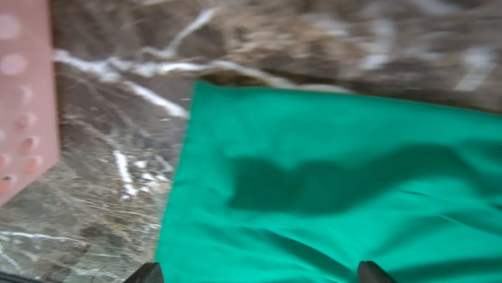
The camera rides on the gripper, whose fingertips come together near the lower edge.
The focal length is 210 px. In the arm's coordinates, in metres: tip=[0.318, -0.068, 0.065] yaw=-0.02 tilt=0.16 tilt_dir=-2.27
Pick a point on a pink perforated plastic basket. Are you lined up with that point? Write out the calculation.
Pink perforated plastic basket: pixel (14, 36)
Spot straight below the gripper: (266, 187)
Offset right in the image ≈ -0.105 m
Offset up in the image ≈ 0.087 m
Image right, in the arm's axes = (cos(yaw), sin(yaw)) = (cos(-0.02), sin(-0.02)) = (1.000, -0.020)
Image up, in the arm's axes = (-sin(yaw), cos(yaw)) = (0.020, 1.000)
Move = offset right × image right + offset up × image up = -0.105 × (1.000, -0.020) + 0.087 × (0.020, 1.000) = (-0.103, 0.089) m
New position = tip + move = (0.318, -0.068) + (-0.103, 0.089) = (0.215, 0.021) m
Length of the move = √((-0.103)² + 0.089²) = 0.136 m
Lined up (within 0.02 m)? 0.136 ≥ 0.02, so no
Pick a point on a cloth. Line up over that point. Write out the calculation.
Cloth: pixel (420, 204)
Spot straight below the gripper: (266, 187)
Offset right in the image ≈ 0.100 m
Offset up in the image ≈ -0.003 m
Image right, in the arm's axes = (cos(yaw), sin(yaw)) = (cos(-0.02), sin(-0.02)) = (1.000, -0.020)
Image up, in the arm's axes = (-sin(yaw), cos(yaw)) = (0.020, 1.000)
Move = offset right × image right + offset up × image up = 0.100 × (1.000, -0.020) + (-0.003) × (0.020, 1.000) = (0.100, -0.005) m
New position = tip + move = (0.318, -0.068) + (0.100, -0.005) = (0.418, -0.073) m
Length of the move = √(0.100² + (-0.005)²) = 0.100 m
Lined up already (within 0.02 m)? 0.100 ≥ 0.02, so no
